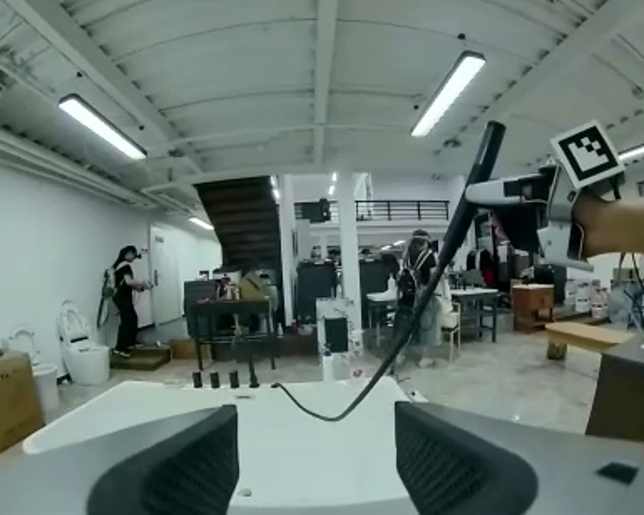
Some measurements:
Estimate how far from the lens the point at <228, 201> is.
(A) 0.56 m (B) 4.16 m (C) 2.14 m (D) 1.10 m
(B)
The hall at <124, 300> and the point at <494, 99>: distance?
(A) 18.65 m (B) 5.24 m (C) 9.88 m (D) 35.19 m
(B)
Please give distance of the point at <219, 370> from the point at <230, 69>.
(A) 2.21 m (B) 3.10 m
(B)
In this picture, how far from the camera is the hall at <124, 300>?
(A) 3.03 m (B) 1.46 m (C) 6.28 m (D) 13.06 m
(A)
For this image, determine the depth of the point at <230, 69>.
(A) 1.81 m (B) 3.76 m
(A)
What distance is the point at <144, 224> from the camera at?
(A) 8.88 m (B) 19.18 m (C) 4.11 m (D) 41.41 m
(C)
Is the point at <219, 370> set back farther from the camera than the point at <489, 198>?
(A) No (B) Yes
(B)
I want to know how far the point at <81, 293> is from the point at <228, 201>.
(A) 8.86 m (B) 2.65 m (C) 4.84 m
(B)
